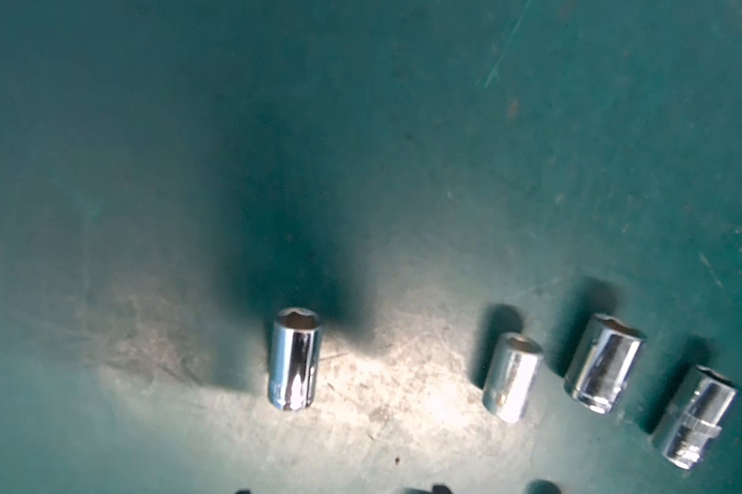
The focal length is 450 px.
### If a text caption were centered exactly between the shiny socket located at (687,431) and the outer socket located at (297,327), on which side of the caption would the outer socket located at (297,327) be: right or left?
Left.

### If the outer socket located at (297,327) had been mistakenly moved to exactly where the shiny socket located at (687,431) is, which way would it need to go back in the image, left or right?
Left.

